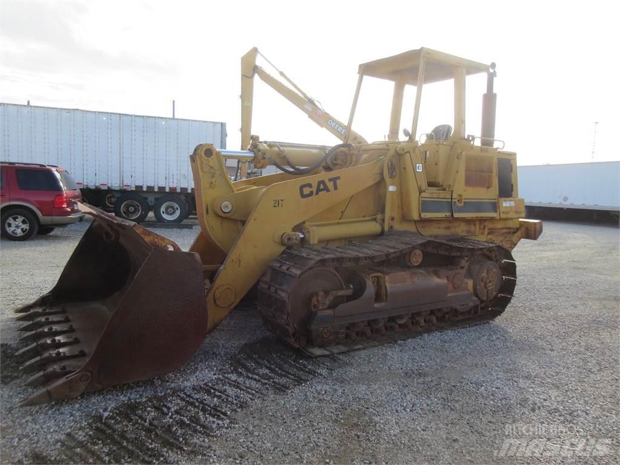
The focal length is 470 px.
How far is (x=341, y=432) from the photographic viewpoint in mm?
3201

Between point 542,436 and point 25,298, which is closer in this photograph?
point 542,436

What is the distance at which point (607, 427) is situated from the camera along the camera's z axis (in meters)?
3.43

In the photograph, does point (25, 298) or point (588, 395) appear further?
point (25, 298)

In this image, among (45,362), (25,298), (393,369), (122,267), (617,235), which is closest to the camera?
(45,362)

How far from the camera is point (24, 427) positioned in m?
3.05

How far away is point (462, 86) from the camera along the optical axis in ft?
19.6

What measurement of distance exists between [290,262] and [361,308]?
910mm

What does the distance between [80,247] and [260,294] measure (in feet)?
6.92

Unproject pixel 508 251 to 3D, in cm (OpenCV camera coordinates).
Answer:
(264, 25, 629)

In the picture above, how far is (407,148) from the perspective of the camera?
5.46 metres

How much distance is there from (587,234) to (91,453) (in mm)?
19355

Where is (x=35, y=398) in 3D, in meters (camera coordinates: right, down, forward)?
(-1.82, 1.10, 3.13)

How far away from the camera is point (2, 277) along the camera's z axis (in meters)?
7.30

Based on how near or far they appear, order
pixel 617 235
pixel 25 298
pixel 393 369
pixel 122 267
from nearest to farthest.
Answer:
pixel 393 369
pixel 122 267
pixel 25 298
pixel 617 235

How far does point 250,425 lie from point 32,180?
415 inches

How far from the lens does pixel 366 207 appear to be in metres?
5.58

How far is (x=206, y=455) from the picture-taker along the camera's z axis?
2879mm

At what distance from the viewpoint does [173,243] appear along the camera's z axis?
163 inches

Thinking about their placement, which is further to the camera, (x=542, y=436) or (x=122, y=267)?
(x=122, y=267)

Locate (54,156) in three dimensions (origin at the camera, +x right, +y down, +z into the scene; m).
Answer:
(-8.17, -2.43, 15.17)

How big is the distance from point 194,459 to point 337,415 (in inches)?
42.2

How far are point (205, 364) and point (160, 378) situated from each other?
0.46 metres
